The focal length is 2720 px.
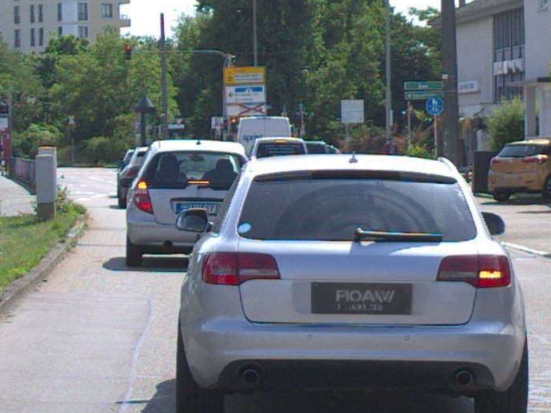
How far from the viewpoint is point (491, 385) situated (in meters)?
13.3

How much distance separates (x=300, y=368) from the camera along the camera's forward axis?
43.0 ft

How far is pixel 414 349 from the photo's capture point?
13.1 meters

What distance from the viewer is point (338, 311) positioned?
43.2 ft

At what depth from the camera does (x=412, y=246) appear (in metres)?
13.3

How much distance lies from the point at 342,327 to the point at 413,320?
35cm

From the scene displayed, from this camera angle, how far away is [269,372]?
1321 cm

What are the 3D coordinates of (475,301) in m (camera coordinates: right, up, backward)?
(0.97, -0.46, -13.25)

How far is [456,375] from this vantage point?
13.2 m

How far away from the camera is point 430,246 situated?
13.3m

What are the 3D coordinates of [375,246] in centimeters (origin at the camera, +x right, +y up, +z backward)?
(49, -19, -1324)

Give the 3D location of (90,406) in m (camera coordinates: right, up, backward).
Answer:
(-1.07, -1.14, -15.67)

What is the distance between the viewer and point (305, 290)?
1319 centimetres
